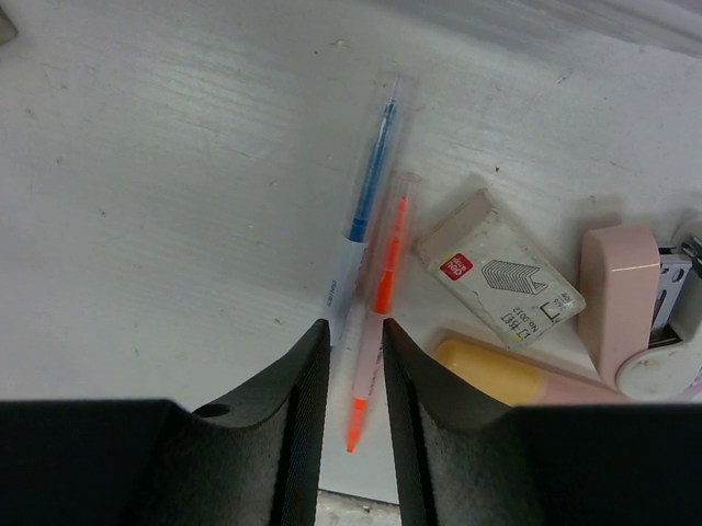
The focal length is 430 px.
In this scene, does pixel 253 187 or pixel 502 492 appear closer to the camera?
pixel 502 492

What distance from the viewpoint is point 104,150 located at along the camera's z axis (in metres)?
0.138

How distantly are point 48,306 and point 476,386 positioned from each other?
17.5cm

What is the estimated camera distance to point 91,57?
0.123m

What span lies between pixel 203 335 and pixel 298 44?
11.9cm

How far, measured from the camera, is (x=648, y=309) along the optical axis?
136 millimetres

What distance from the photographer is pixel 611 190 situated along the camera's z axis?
14.0 centimetres

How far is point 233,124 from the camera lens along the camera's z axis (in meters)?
0.132

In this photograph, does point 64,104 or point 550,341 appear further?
point 550,341

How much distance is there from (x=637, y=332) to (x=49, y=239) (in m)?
0.209

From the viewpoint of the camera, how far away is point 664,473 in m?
0.030

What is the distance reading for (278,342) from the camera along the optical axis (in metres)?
0.181

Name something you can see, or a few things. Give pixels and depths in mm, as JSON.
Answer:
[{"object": "orange-and-pink marker", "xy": [494, 372], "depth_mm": 165}, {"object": "small printed box", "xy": [505, 287], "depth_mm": 143}, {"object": "blue pen", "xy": [368, 197], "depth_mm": 140}, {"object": "pink block", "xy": [614, 296], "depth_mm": 135}, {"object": "orange pen", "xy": [386, 274], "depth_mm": 156}]

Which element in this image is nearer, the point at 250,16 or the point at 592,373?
the point at 250,16

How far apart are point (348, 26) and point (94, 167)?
94mm

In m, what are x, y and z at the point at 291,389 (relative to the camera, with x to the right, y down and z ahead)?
(-0.014, 0.024, 0.086)

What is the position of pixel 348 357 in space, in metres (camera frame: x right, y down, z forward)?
(-0.005, 0.037, 0.183)

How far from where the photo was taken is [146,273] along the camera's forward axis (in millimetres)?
164
